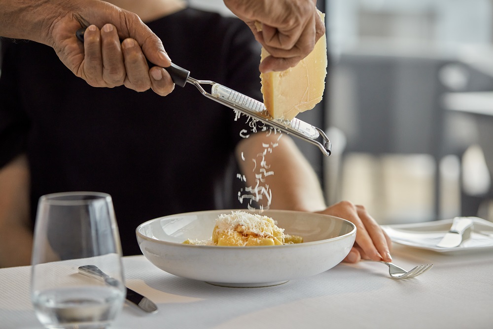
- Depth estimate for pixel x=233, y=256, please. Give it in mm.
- 785 millimeters
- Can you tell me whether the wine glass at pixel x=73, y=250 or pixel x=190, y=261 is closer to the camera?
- the wine glass at pixel x=73, y=250
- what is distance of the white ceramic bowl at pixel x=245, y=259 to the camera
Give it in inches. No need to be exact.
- 31 inches
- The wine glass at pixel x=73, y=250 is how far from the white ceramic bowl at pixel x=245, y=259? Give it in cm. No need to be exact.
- 19 centimeters
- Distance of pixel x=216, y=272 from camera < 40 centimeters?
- no
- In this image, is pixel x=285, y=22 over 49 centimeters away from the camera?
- yes
